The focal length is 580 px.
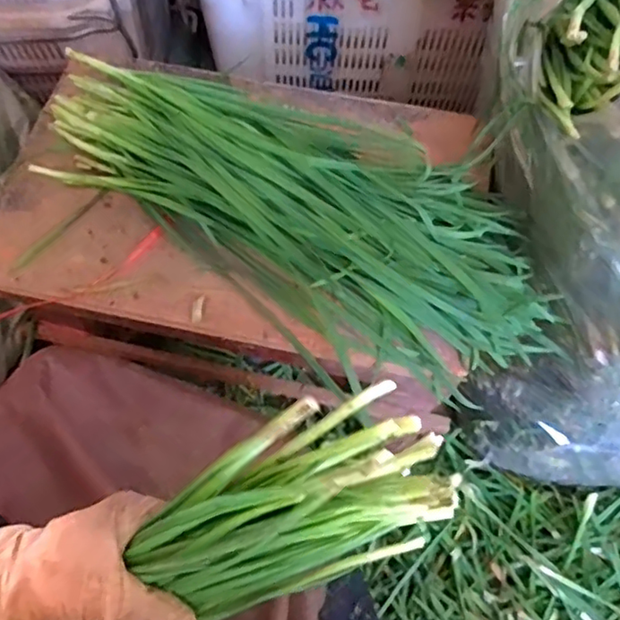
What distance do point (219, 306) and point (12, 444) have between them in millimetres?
207

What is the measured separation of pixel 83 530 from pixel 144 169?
34.8 centimetres

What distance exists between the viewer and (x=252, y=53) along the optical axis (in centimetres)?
91.1

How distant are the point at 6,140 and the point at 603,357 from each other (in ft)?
2.331

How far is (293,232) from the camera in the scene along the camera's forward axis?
0.525 meters

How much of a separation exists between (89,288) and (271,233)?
0.599ft

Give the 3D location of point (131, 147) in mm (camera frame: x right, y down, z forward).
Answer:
(-166, -151, 541)

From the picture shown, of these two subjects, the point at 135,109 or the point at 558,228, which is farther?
the point at 135,109

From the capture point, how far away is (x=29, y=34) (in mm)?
727

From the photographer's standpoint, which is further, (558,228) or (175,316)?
(175,316)

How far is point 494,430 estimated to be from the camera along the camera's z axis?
2.353 feet

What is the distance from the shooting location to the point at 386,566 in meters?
0.751

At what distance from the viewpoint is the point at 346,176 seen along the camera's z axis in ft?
1.753

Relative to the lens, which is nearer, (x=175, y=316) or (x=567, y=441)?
(x=175, y=316)

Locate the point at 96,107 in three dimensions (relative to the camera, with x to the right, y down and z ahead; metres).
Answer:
(-0.204, -0.193, 0.557)

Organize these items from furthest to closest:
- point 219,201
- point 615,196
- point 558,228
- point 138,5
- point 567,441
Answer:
point 138,5 > point 567,441 > point 219,201 > point 558,228 > point 615,196

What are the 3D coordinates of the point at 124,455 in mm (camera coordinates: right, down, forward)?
(-153, 120, 481)

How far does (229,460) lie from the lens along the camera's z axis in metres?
0.278

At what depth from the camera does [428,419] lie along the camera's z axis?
66.1cm

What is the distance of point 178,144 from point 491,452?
1.816ft

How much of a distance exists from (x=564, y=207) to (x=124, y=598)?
0.399 m

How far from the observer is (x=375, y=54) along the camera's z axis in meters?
0.899

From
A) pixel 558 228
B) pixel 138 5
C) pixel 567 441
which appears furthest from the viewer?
pixel 138 5
